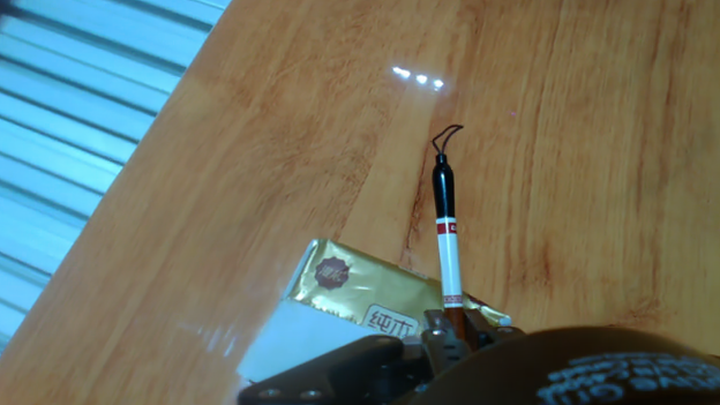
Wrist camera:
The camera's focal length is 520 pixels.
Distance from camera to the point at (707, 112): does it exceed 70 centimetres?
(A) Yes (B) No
(B)
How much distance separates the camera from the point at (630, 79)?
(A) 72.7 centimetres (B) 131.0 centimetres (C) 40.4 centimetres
(C)
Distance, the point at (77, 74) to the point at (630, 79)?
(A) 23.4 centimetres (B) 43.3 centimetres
(B)
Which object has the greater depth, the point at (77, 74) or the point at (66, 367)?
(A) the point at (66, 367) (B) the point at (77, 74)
(B)
